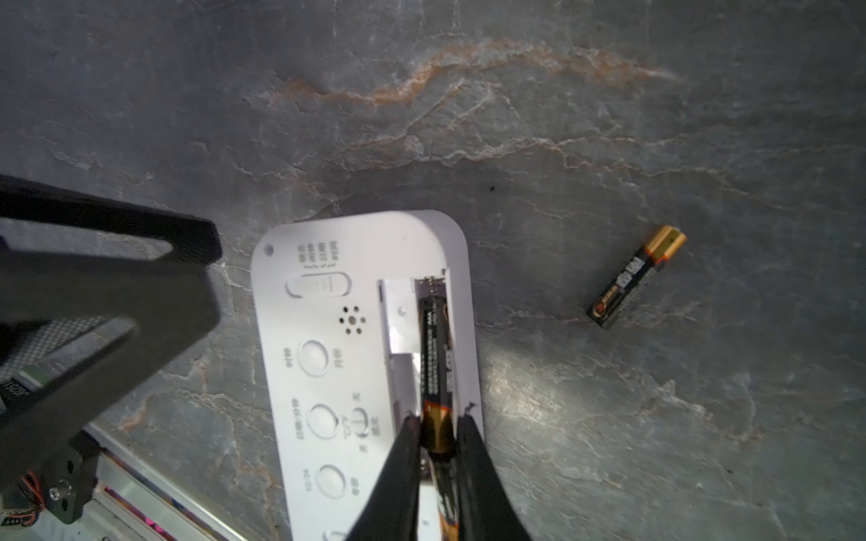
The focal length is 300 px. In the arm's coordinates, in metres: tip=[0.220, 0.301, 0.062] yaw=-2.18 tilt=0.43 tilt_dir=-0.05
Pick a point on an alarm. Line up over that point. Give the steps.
Alarm: pixel (280, 328)
Where the gripper would land: (437, 436)
Offset right in the picture ≈ -0.059 m
Offset up in the picture ≈ 0.027 m
Picture right, in the arm's axes = (cos(yaw), sin(yaw)) = (cos(-2.18), sin(-2.18)) = (-0.572, -0.820)
Picture up, in the arm's axes = (-sin(yaw), cos(yaw)) = (0.820, -0.572)
Move = offset right · picture right + offset up · picture up = -0.059 · (-0.572, -0.820) + 0.027 · (0.820, -0.572) = (0.056, 0.033) m
New position = tip + move = (0.220, 0.301) + (0.056, 0.033) = (0.276, 0.334) m
Distance to move = √(0.056² + 0.033²) = 0.065 m
Already lined up (within 0.02 m)? 0.065 ≥ 0.02, so no
